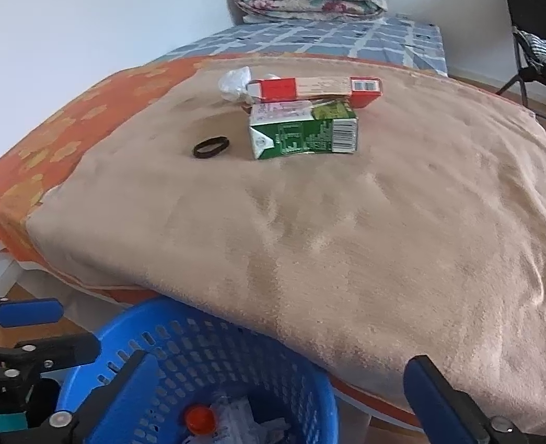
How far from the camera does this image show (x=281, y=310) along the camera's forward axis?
8.33 inches

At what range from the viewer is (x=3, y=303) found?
16.2 centimetres

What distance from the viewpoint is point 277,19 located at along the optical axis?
136.0 cm

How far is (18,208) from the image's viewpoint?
1.271 feet

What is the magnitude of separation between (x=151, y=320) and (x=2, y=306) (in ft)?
0.542

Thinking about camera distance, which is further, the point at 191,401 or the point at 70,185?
the point at 191,401

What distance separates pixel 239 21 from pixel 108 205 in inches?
61.49

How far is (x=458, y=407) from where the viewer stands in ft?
0.225

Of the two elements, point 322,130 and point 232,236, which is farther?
point 322,130

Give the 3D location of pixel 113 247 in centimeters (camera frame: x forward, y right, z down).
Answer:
(27.9, -15.2, 2.0)

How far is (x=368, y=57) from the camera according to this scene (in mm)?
732

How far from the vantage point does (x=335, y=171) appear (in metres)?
0.310

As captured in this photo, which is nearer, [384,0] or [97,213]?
[97,213]

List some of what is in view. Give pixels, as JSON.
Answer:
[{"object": "crumpled clear plastic bag", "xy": [235, 82]}, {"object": "black ring-shaped band", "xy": [211, 146]}]

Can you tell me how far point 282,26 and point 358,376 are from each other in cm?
140.9

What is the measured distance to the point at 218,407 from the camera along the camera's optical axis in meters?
0.413

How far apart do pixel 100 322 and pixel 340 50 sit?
35.71 inches

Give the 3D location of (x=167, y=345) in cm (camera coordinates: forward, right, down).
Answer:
(33.4, -12.1, 13.8)
